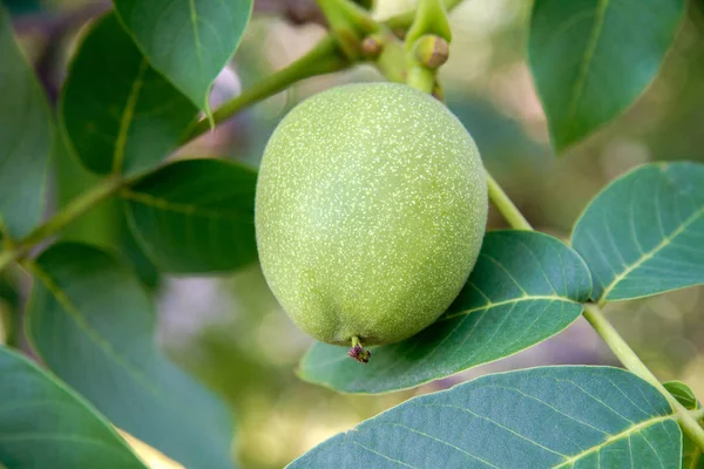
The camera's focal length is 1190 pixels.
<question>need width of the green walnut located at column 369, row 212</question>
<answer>4.3 cm</answer>
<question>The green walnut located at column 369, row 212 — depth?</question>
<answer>21.6 cm</answer>
